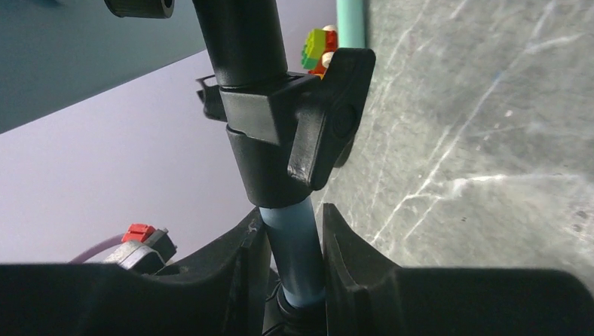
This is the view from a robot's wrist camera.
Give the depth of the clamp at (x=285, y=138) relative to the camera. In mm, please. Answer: 89 millimeters from the camera.
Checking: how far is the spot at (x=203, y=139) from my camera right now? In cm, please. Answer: 63.7 centimeters from the camera.
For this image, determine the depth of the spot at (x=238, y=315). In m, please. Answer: That's 0.076 meters.
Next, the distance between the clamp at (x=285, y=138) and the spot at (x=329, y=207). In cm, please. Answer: My estimate is 5.8 centimeters.
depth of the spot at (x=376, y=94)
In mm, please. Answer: I'd say 366 millimeters.
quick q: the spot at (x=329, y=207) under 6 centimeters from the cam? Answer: No
